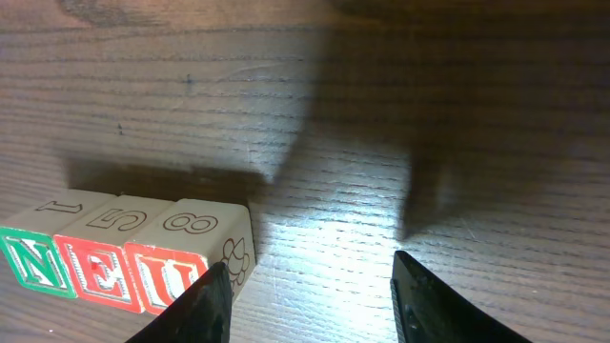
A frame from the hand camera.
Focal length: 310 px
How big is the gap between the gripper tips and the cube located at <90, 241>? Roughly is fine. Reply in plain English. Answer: The Euclidean distance from the gripper fingertips to the cube located at <90, 241> is 7 cm.
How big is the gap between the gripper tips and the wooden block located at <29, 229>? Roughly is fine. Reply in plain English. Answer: The Euclidean distance from the gripper fingertips to the wooden block located at <29, 229> is 10 cm.
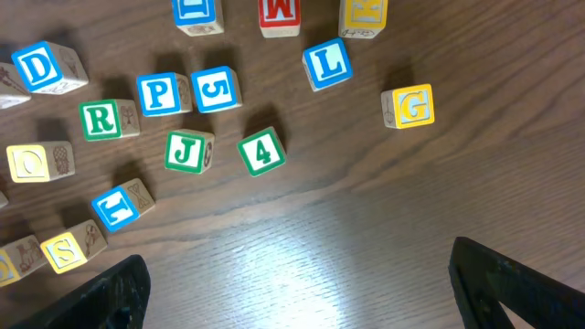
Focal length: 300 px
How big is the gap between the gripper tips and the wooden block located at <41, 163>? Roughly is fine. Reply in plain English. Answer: The Euclidean distance from the gripper fingertips to the wooden block located at <41, 163> is 24 cm.
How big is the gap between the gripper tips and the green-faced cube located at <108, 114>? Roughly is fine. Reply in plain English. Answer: The Euclidean distance from the gripper fingertips to the green-faced cube located at <108, 114> is 21 cm.
